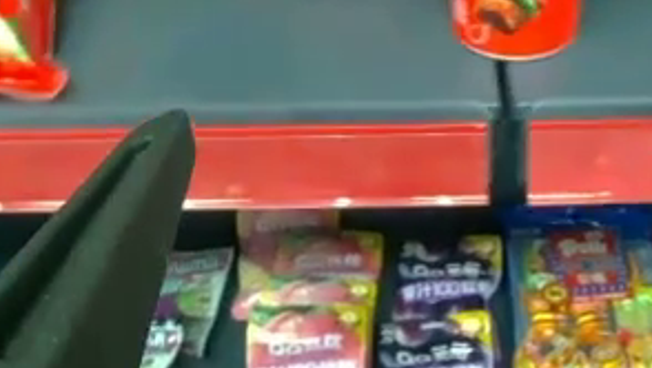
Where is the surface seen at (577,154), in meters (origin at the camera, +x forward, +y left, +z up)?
(0.327, -0.117, 0.014)

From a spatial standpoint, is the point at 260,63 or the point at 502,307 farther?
the point at 502,307

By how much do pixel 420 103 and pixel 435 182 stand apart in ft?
0.127

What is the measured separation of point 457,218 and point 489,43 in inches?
17.56

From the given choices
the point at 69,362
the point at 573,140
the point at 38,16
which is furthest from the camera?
the point at 38,16

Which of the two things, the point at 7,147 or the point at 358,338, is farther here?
the point at 358,338

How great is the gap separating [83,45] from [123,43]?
0.069 feet

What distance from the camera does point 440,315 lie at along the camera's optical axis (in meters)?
0.711

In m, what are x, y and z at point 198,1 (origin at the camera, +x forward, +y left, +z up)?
(0.424, 0.071, 0.104)

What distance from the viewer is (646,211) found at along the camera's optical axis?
0.741m

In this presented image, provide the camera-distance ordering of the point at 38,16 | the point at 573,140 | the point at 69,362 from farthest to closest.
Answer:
the point at 38,16 → the point at 573,140 → the point at 69,362

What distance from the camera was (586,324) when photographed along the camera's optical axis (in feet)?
2.169

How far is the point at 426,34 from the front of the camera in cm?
38.0

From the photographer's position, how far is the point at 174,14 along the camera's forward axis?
0.417 meters

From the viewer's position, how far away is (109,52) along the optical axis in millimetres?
396

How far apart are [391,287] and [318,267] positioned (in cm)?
7.9

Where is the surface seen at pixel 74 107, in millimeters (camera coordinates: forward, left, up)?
(365, 118, 36)

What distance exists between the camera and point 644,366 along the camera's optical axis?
626 mm

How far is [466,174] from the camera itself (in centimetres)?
34.0

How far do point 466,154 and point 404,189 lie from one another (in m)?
0.034

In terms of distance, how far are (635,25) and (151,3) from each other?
0.879 feet

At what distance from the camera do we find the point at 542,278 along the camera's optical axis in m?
0.699

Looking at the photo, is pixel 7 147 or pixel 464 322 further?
pixel 464 322
